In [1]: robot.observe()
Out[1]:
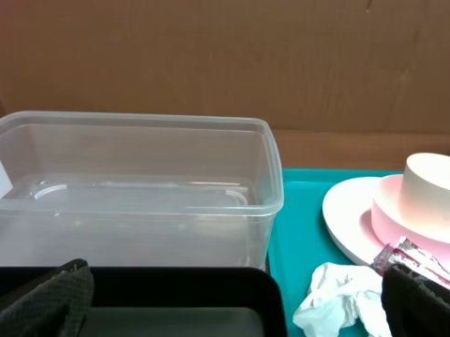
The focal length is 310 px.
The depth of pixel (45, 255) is 28 cm.
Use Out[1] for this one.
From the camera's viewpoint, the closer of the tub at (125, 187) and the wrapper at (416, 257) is the wrapper.
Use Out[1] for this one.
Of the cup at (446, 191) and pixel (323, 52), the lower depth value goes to the cup at (446, 191).
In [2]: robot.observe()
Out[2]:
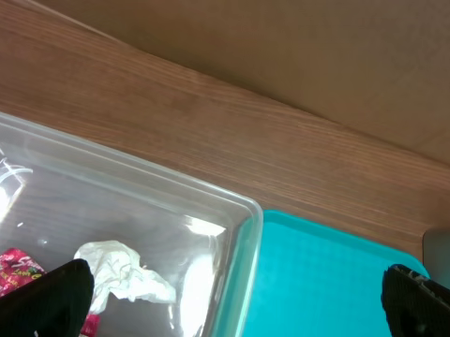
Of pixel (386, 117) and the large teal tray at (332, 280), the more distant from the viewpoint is pixel (386, 117).
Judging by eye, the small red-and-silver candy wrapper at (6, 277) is 31 cm from the camera.
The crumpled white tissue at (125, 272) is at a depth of 32 cm.
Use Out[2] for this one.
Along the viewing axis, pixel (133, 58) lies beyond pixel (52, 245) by 13 cm.
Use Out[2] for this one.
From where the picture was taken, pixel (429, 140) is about 50 cm away.
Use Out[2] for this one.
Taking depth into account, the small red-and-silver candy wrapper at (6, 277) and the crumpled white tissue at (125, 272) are 11 cm apart.
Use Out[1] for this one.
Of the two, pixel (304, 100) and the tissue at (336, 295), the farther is pixel (304, 100).
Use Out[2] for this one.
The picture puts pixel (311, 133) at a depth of 51 cm.
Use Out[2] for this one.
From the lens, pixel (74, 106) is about 43 cm away.
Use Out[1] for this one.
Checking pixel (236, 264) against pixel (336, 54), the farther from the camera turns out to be pixel (336, 54).
